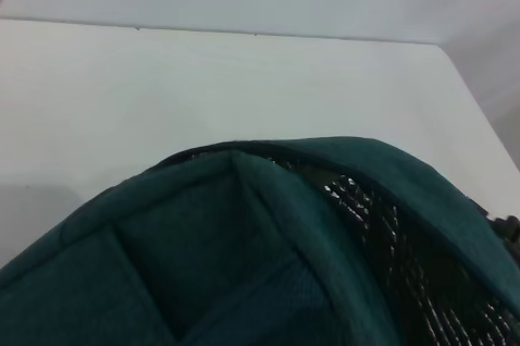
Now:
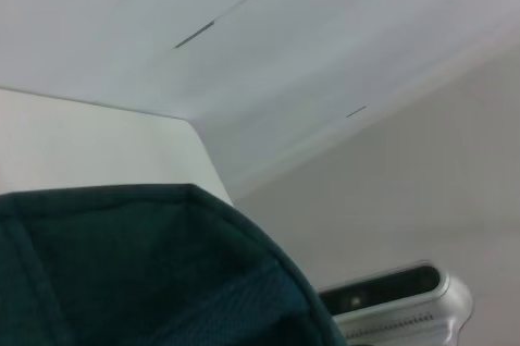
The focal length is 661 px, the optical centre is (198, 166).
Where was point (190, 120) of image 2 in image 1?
[440, 43]
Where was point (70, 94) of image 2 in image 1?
[322, 31]
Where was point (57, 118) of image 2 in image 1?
[311, 56]
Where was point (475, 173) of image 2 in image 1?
out of view
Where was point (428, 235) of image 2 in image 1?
out of view
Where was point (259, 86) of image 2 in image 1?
out of view
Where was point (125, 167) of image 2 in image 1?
[379, 98]
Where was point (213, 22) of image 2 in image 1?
out of view
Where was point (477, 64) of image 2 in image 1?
out of view
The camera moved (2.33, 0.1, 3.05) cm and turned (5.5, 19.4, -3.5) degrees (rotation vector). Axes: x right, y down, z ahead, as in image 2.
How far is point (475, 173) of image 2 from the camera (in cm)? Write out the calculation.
In image 1: out of view, so can't triangulate
Depth by eye ≈ 161.0 cm
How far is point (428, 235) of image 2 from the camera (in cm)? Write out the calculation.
In image 1: out of view, so can't triangulate
Depth by eye ≈ 166.2 cm
